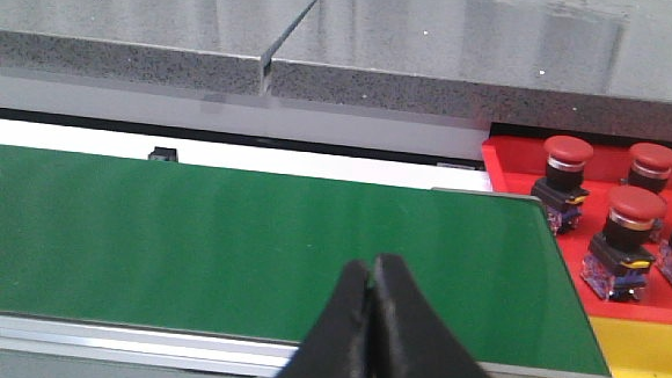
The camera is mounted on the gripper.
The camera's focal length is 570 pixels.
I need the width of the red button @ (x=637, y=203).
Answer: roughly 1.4 in
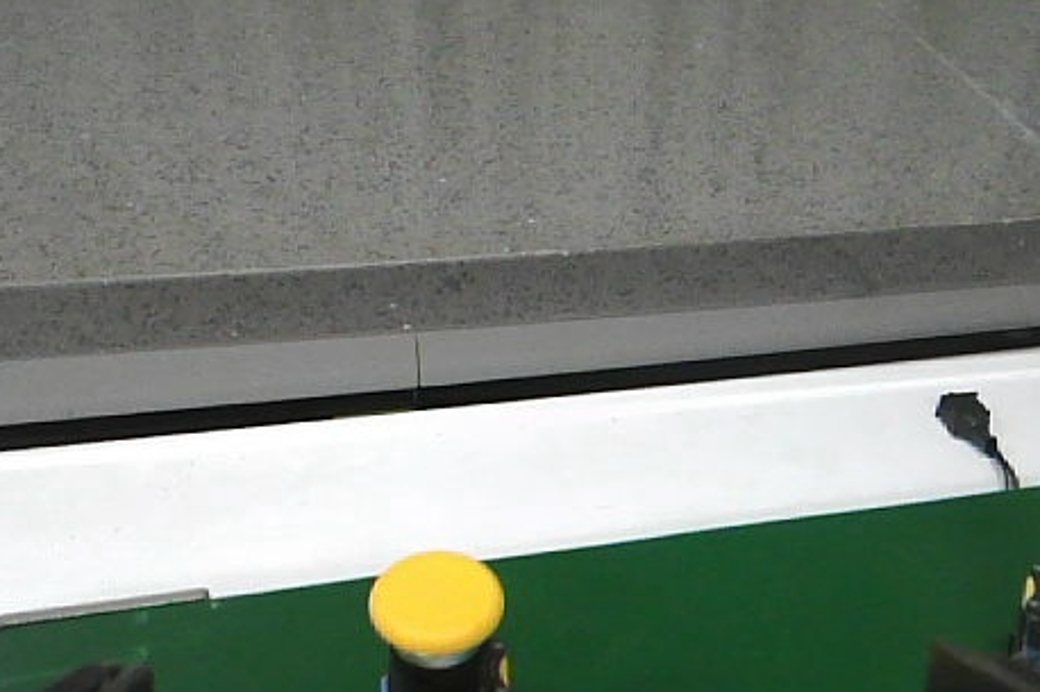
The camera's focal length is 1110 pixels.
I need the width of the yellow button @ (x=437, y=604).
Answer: roughly 1.5 in
